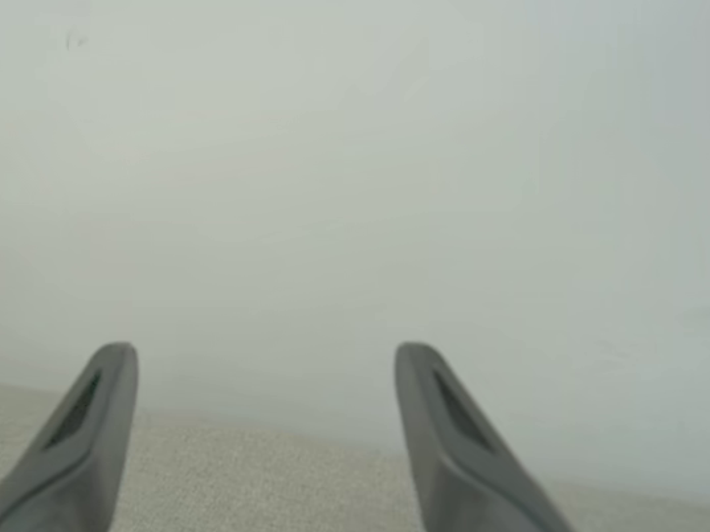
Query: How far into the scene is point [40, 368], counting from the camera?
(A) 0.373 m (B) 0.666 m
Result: B
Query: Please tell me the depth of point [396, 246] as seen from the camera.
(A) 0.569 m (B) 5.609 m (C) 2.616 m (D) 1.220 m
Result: A
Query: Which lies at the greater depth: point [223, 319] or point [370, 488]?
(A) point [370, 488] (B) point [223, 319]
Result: B
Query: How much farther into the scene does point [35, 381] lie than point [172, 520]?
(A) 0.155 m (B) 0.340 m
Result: B
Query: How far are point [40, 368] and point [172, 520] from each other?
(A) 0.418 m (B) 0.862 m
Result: A
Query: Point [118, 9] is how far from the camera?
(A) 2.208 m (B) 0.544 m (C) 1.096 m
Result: B
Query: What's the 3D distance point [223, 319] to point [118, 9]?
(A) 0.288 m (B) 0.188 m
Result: A
